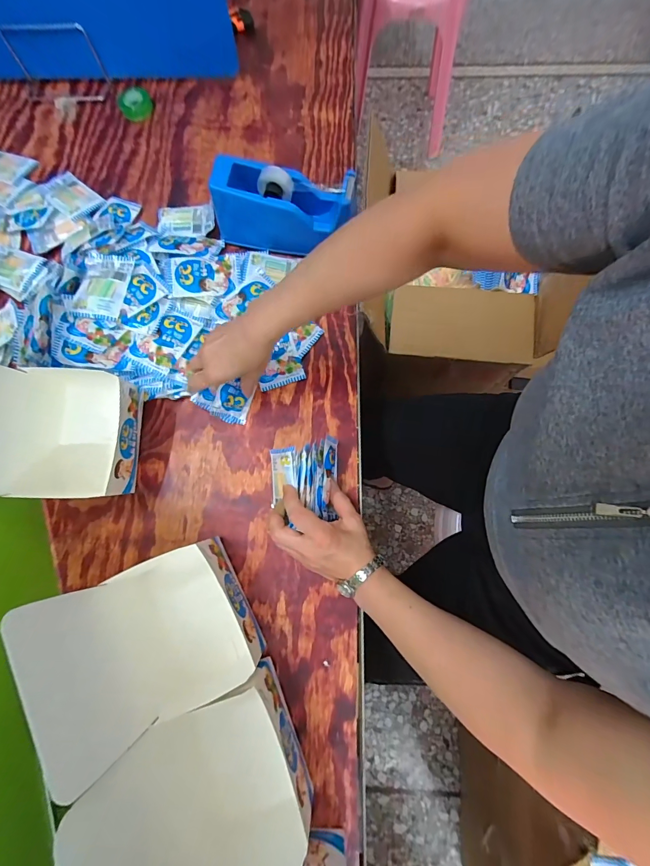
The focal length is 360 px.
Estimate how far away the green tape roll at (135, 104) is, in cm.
64.6
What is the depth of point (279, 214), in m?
0.50
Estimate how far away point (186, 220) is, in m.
0.56
